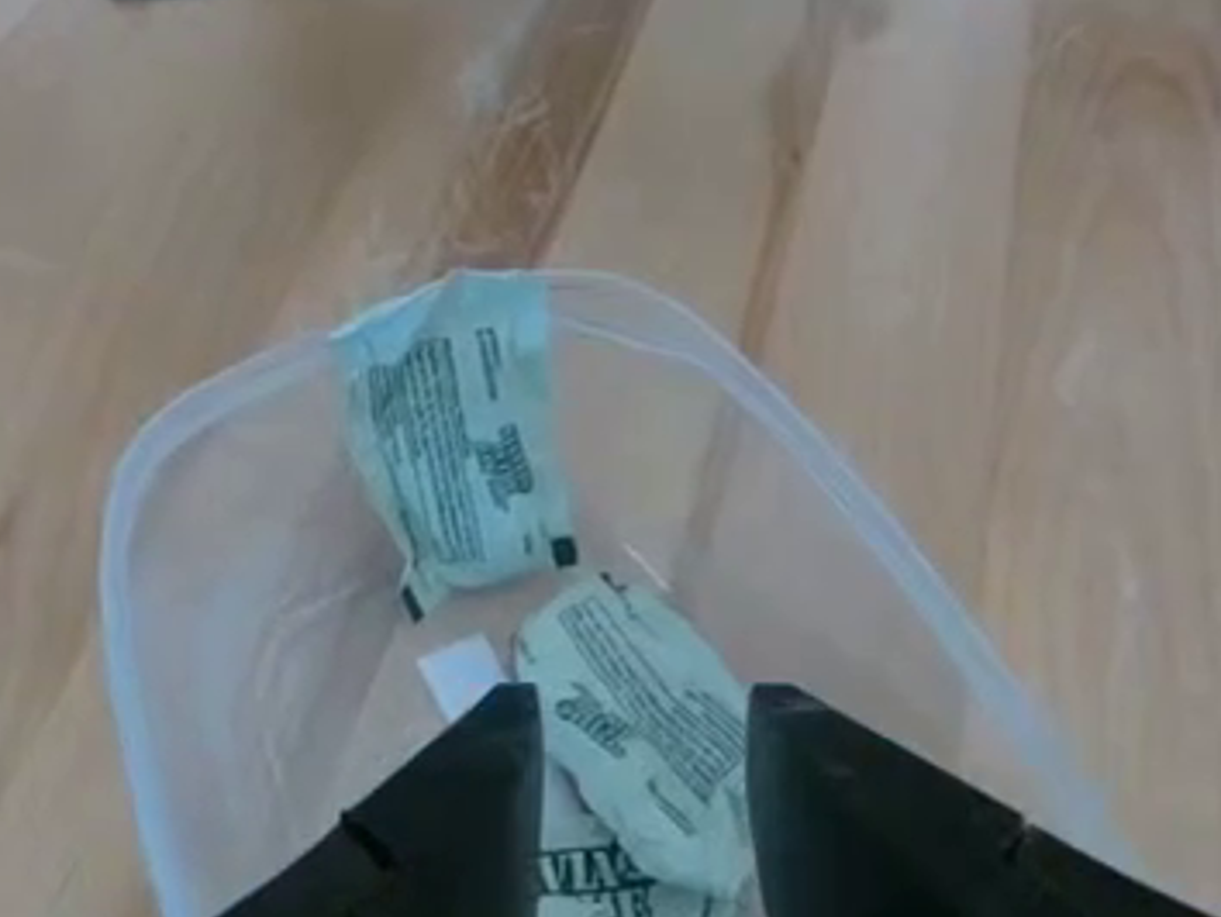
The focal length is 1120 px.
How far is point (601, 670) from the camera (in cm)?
17.3
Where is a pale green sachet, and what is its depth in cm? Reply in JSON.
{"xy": [443, 353], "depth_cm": 16.0}
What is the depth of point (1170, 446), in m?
0.213
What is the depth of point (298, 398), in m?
0.209
